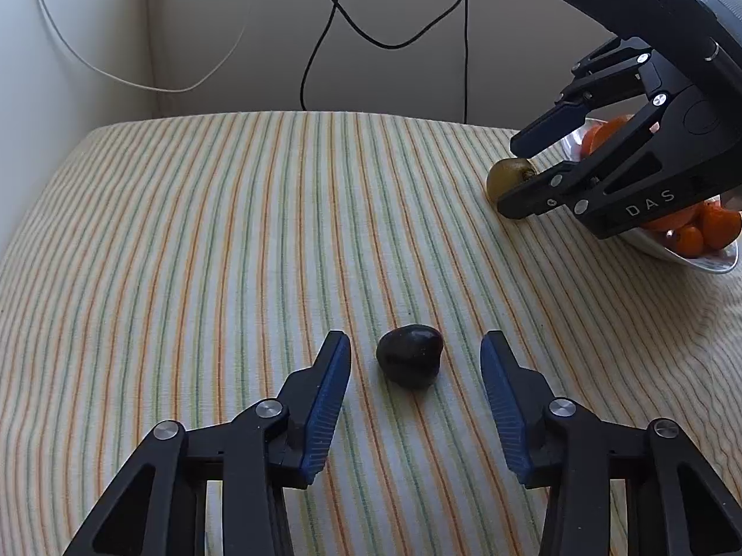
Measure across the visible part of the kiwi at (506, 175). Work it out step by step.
Real size: about 3.3 cm
Edges: (485, 194), (527, 159)
Apparent size = sqrt((527 - 485)^2 + (194 - 159)^2) = 55 px
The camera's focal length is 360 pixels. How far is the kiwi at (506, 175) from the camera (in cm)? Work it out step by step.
Distance = focal length * real size / apparent size = 360 * 3.3 / 55 = 21.6 cm
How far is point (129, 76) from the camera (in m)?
0.265
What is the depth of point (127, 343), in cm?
11.1
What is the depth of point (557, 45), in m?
0.419
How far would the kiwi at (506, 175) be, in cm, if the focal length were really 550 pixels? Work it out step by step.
Distance = focal length * real size / apparent size = 550 * 3.3 / 55 = 33.0 cm
